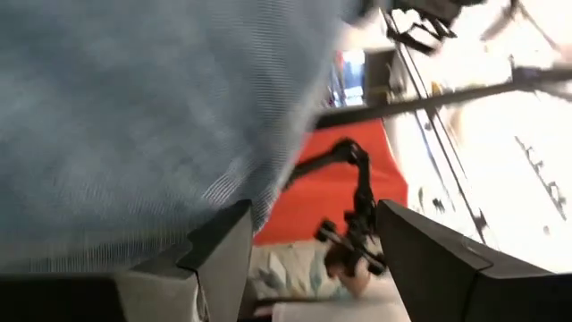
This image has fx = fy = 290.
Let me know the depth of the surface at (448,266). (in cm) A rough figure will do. 7 cm.
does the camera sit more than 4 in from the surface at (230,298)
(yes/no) No.
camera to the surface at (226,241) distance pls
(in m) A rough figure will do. 0.07 m.
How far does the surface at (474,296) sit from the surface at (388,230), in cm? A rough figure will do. 4 cm.
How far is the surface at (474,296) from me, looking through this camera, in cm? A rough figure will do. 6 cm.
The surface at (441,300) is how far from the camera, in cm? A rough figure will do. 7 cm.
